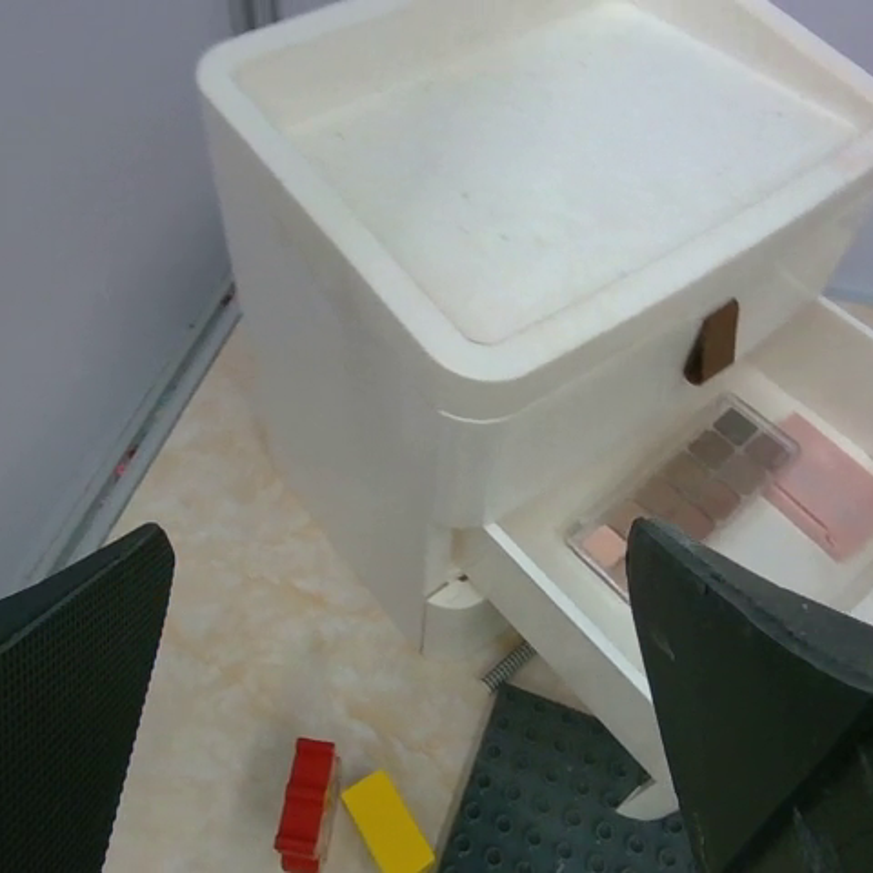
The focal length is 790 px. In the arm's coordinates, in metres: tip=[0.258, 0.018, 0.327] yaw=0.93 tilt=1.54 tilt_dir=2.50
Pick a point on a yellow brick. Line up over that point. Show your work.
Yellow brick: pixel (393, 837)
Where the gripper would land: (385, 859)
Error right in the picture ~ 0.004 m
Error up in the picture ~ 0.006 m
Picture right, in the arm's axes = (cos(yaw), sin(yaw)) = (cos(0.93), sin(0.93)) = (0.598, 0.802)
Picture up, in the arm's axes = (-sin(yaw), cos(yaw)) = (-0.802, 0.598)
Move = error right * picture right + error up * picture up = 0.004 * (0.598, 0.802) + 0.006 * (-0.802, 0.598) = (-0.002, 0.007) m
Goal = tip + move = (0.258, 0.018) + (-0.002, 0.007) = (0.256, 0.025) m
Length of the move = sqrt((-0.002)**2 + 0.007**2) = 0.007 m
Lined up before moving (within 0.02 m)? 0.007 < 0.02, so yes
